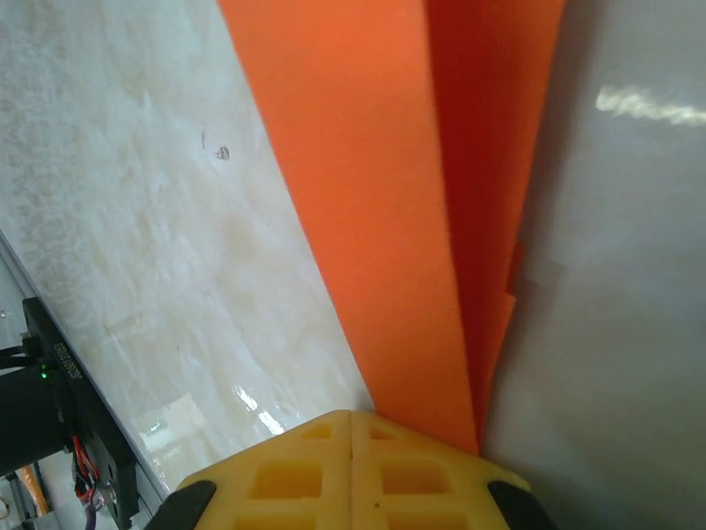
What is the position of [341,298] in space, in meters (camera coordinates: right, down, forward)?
(-0.002, 0.005, 0.079)

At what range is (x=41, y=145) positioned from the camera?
22.8 cm

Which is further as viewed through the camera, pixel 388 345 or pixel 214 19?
pixel 214 19

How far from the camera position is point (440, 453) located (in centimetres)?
7.1

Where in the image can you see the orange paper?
[375,199]

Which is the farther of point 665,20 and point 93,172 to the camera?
point 93,172

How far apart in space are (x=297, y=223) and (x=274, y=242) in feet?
0.035

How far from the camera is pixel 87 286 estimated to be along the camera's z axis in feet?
0.741

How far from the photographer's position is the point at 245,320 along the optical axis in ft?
0.386

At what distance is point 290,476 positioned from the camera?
0.232 ft

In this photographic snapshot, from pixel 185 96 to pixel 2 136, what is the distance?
0.889 feet

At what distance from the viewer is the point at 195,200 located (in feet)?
0.403

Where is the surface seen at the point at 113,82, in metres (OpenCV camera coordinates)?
(-0.081, -0.063, 0.145)

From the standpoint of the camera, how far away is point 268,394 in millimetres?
118

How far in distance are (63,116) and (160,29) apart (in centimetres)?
10.9

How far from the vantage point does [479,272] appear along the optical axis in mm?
60

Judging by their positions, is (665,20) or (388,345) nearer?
(665,20)

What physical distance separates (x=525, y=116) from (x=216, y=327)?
0.349ft
